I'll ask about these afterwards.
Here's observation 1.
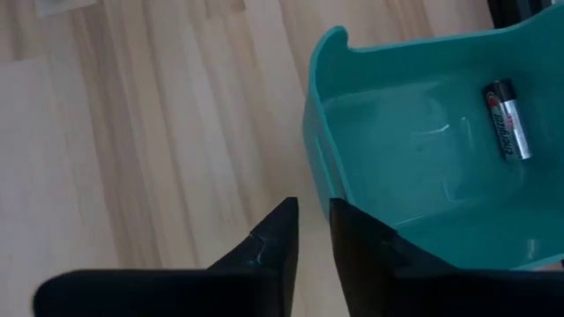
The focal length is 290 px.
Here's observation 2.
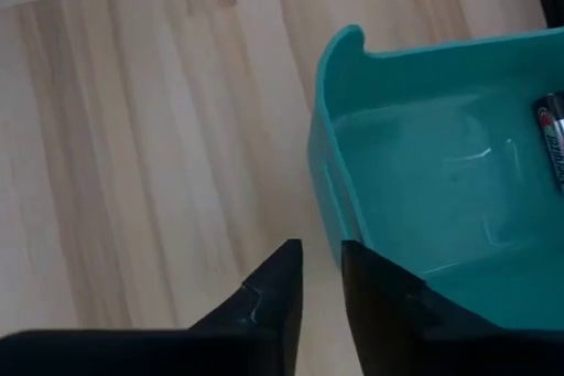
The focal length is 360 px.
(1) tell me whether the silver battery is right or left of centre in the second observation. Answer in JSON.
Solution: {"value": "right"}
